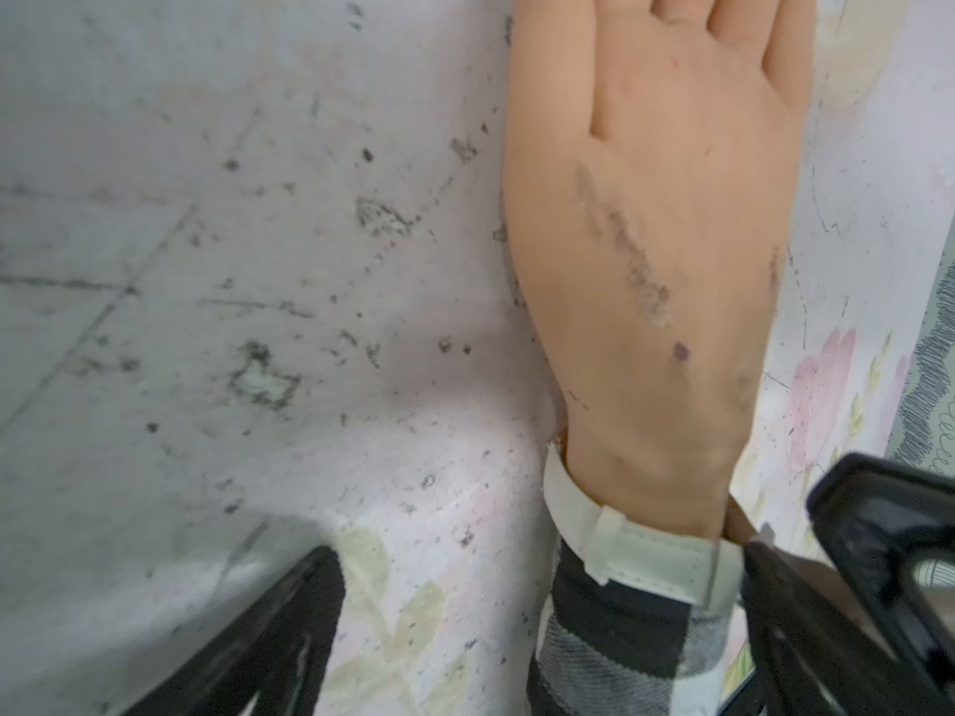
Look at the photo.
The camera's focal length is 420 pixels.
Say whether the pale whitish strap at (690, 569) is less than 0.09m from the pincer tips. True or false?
True.
